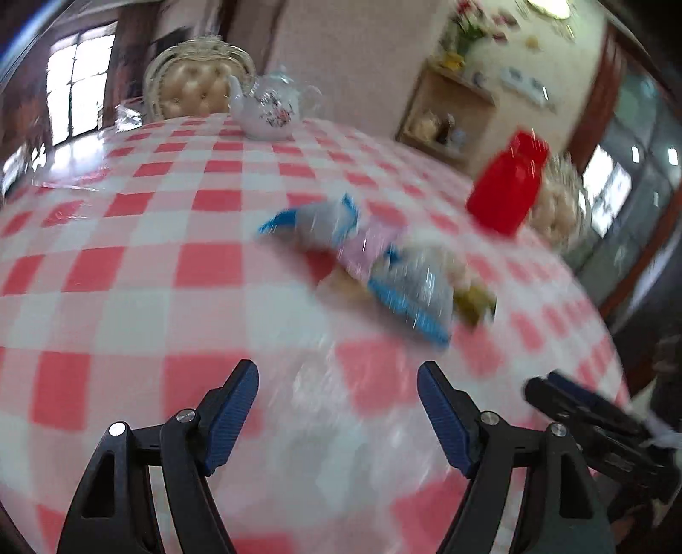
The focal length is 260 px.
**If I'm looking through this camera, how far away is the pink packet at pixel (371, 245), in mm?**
Somewhere near 212 millimetres.

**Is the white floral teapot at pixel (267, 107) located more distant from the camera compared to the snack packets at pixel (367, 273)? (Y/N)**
Y

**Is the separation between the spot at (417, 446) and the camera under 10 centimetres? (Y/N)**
N

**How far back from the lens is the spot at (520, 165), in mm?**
The spot at (520, 165) sits about 355 millimetres away.

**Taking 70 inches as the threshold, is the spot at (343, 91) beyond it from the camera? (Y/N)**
N

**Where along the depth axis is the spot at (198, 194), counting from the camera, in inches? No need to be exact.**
10 inches, roughly.

